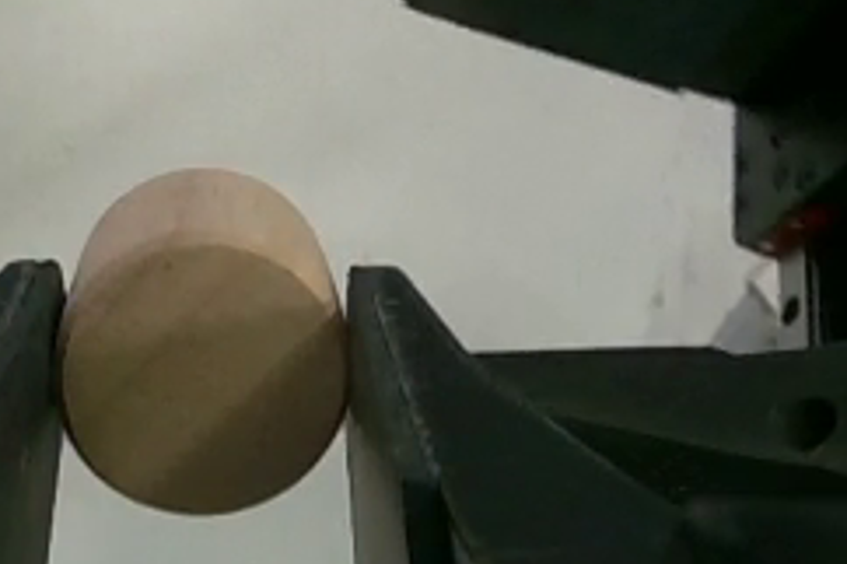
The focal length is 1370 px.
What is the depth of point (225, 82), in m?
0.472
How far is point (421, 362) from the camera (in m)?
0.110
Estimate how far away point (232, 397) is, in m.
0.135
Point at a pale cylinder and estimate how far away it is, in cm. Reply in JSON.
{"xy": [201, 408], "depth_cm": 13.5}
